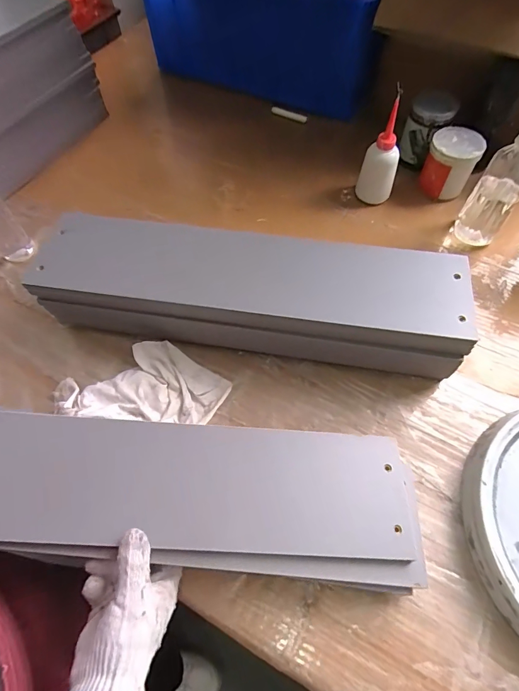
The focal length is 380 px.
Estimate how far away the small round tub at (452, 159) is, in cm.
66.1
